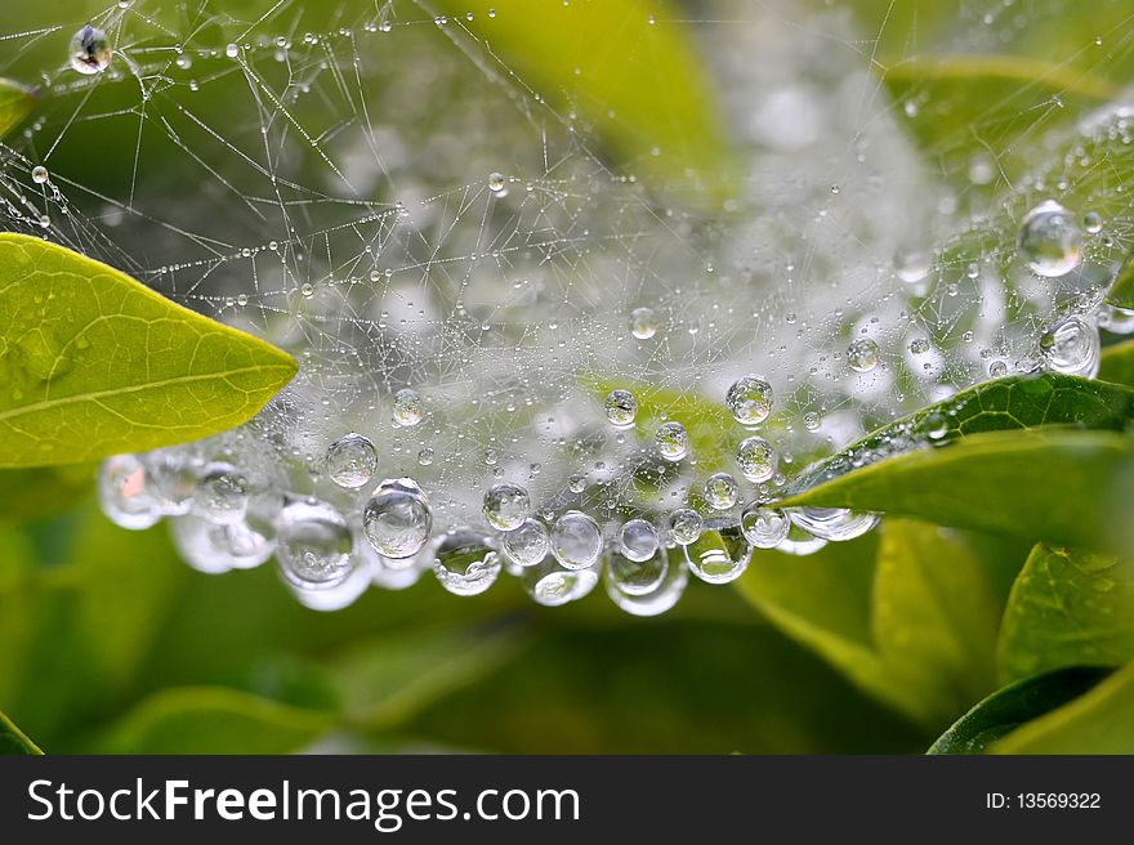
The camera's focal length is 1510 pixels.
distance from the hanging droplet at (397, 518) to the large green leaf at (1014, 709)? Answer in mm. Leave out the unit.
26
